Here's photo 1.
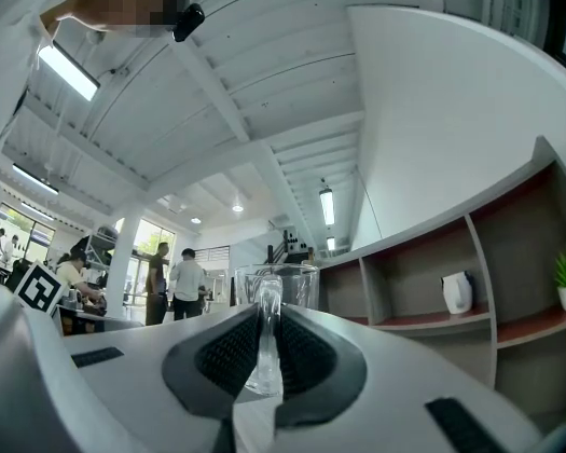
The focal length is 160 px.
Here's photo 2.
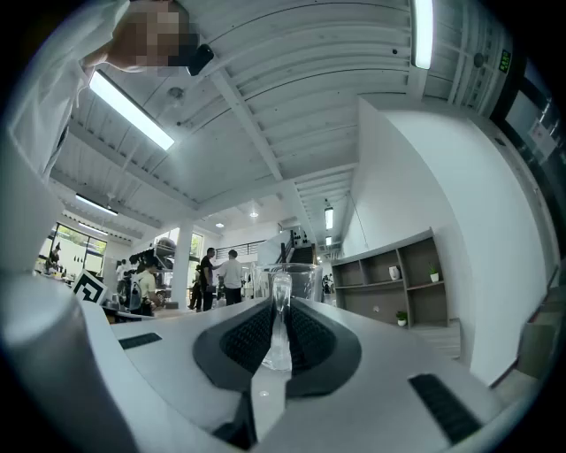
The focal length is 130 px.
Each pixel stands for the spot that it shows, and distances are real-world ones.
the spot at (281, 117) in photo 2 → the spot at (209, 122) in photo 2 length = 0.89 m
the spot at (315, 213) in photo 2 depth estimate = 3.68 m
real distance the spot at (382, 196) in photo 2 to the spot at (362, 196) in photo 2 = 0.77 m
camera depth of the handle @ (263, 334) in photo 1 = 0.10 m
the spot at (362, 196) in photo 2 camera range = 2.10 m
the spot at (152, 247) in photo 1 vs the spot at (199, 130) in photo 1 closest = the spot at (199, 130) in photo 1
